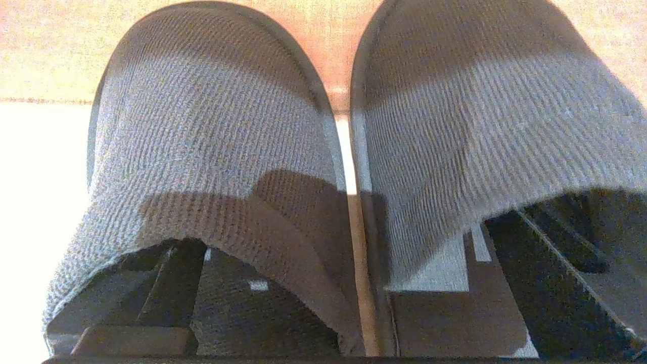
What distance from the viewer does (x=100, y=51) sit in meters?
0.163

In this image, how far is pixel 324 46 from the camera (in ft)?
0.537

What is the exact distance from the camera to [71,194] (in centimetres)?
14.0
